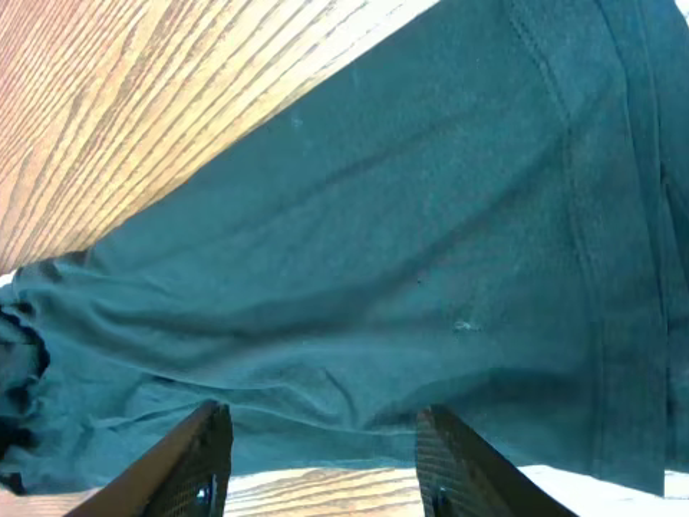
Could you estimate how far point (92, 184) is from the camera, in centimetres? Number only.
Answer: 33.1
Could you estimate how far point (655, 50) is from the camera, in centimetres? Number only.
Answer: 16.2
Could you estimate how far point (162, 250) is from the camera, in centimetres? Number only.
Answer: 30.7
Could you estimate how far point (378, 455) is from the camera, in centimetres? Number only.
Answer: 27.9
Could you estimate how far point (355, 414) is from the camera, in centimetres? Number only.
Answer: 27.7
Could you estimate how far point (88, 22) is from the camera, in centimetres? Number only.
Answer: 28.2
